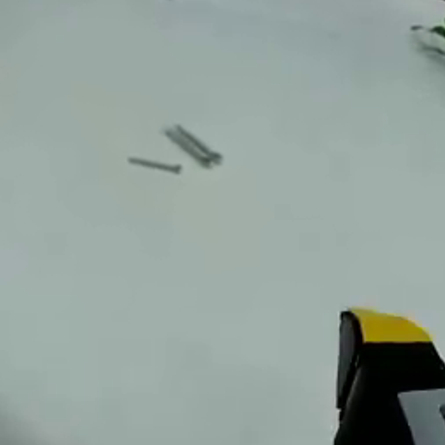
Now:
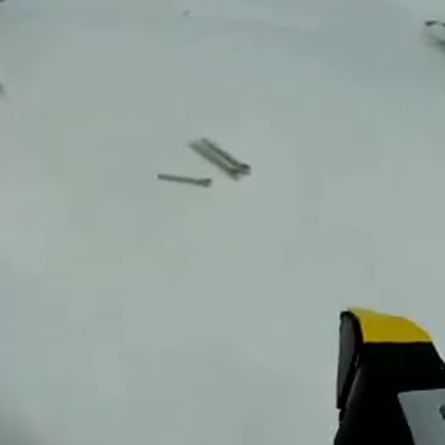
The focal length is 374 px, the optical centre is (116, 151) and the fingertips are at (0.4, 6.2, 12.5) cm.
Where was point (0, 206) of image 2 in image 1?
out of view
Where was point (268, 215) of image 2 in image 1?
[240, 207]
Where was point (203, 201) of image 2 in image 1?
[178, 189]
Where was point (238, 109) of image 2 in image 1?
[216, 99]
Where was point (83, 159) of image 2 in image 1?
[58, 139]
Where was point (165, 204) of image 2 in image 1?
[141, 191]
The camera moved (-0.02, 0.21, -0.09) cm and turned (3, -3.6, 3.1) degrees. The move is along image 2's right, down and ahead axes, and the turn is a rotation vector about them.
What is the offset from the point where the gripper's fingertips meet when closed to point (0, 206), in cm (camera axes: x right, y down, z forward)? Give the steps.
Same point in image 1: out of view, so can't triangulate
Estimated depth ≈ 27.4 cm
Right of the camera ≈ -8.9 cm
Down from the camera ≈ 4.2 cm
From the fingertips = (right, down, depth) − fingertips = (-8.9, 4.2, 27.4) − (0.4, 6.2, 12.5) = (-9.3, -2.0, 14.9) cm
Would the fingertips close on that exact spot? no
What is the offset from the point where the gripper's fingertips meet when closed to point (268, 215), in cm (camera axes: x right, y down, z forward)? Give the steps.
Same point in image 1: (240, 207)
Lens distortion: too large to triangulate
Estimated depth ≈ 23.0 cm
Right of the camera ≈ 10.0 cm
Down from the camera ≈ 4.2 cm
From the fingertips = (right, down, depth) − fingertips = (10.0, 4.2, 23.0) − (0.4, 6.2, 12.5) = (9.6, -2.0, 10.5) cm
Would the fingertips close on that exact spot? no
